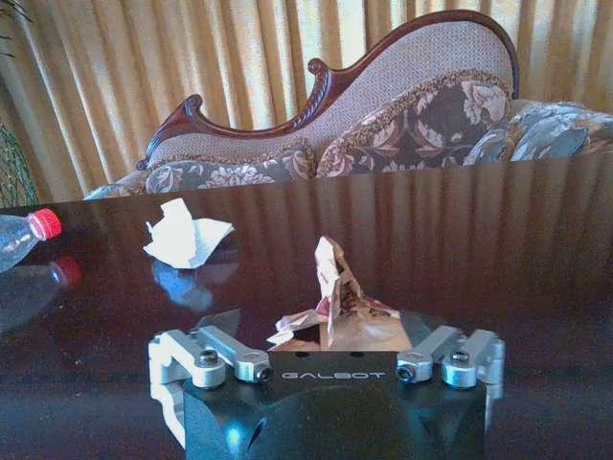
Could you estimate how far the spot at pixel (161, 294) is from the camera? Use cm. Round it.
Around 31 centimetres

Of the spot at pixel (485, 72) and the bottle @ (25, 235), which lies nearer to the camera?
The bottle @ (25, 235)

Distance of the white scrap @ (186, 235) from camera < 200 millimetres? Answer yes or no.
No

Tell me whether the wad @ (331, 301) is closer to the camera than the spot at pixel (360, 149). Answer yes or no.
Yes

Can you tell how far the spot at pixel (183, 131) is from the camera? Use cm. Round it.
Around 170 centimetres

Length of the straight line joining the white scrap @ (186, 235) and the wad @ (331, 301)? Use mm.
Around 161 millimetres

